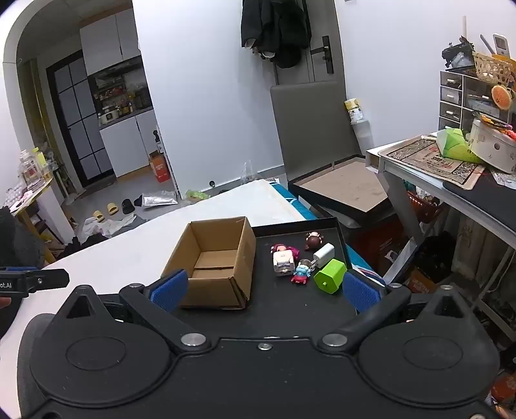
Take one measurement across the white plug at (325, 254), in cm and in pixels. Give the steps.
Actual size ~ 5.9 cm
Endpoints: (314, 264), (334, 247)
Size in the image = sqrt((334 - 314)**2 + (264 - 247)**2) = 26 px
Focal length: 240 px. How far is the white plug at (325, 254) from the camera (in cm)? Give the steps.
Distance from the camera = focal length * actual size / size in the image = 240 * 5.9 / 26 = 54.5 cm
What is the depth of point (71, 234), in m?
1.64
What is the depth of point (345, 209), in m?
0.68
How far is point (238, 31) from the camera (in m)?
1.36
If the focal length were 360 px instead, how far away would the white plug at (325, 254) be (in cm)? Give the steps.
Distance from the camera = focal length * actual size / size in the image = 360 * 5.9 / 26 = 81.7 cm
